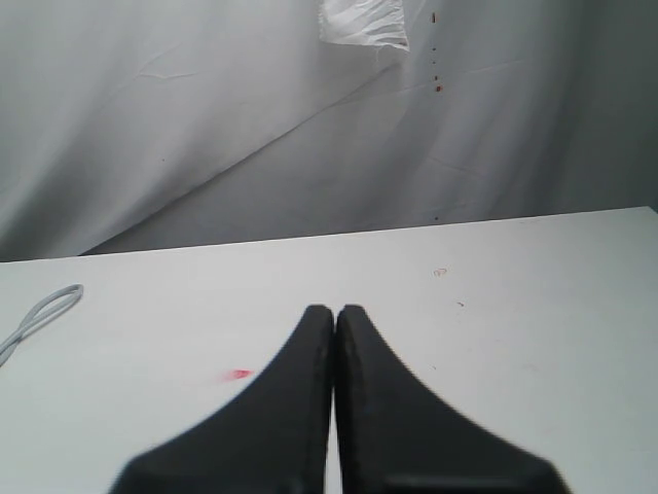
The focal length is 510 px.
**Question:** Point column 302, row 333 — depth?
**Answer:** ~9.9 cm

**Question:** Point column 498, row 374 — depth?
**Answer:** ~41.7 cm

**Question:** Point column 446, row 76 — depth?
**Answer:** ~89.1 cm

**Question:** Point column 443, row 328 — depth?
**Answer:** ~48.0 cm

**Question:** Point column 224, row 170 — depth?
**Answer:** ~95.2 cm

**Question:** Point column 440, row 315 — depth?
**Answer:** ~50.0 cm

